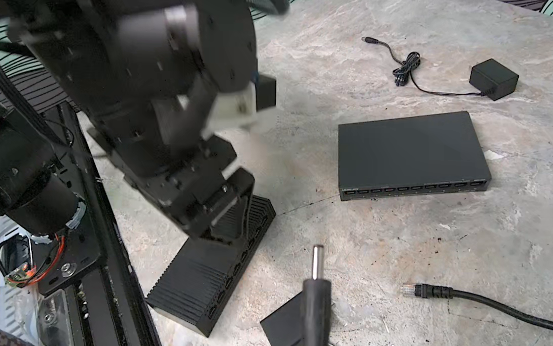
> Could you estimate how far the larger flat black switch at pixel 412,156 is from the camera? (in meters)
Around 0.371 m.
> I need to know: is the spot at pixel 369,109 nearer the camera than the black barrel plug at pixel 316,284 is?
Nope.
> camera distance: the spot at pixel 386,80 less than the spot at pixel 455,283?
Nope.
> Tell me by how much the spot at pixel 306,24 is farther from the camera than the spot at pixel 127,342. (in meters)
Around 0.329 m.
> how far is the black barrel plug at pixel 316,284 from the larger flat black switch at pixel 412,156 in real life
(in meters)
Around 0.317 m.
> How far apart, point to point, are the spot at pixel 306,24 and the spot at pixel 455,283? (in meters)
Around 0.544 m.
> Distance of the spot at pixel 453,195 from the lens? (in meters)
Around 0.352 m.
